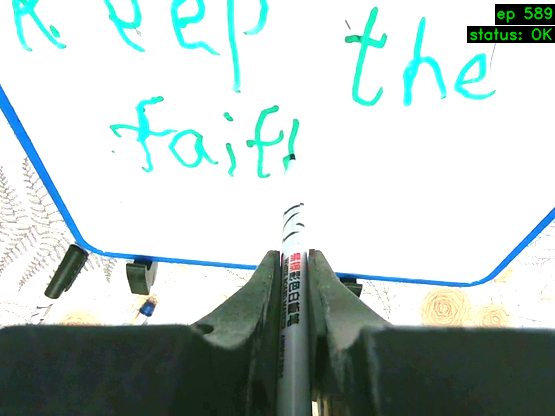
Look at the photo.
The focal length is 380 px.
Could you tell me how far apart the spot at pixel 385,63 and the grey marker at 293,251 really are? approx. 86 mm
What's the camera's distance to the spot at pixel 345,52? approx. 151 mm
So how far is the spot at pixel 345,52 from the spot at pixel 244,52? approx. 41 mm
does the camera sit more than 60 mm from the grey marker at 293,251 yes
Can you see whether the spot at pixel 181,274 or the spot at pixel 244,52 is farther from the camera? the spot at pixel 181,274
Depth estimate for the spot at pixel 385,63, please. approx. 153 mm
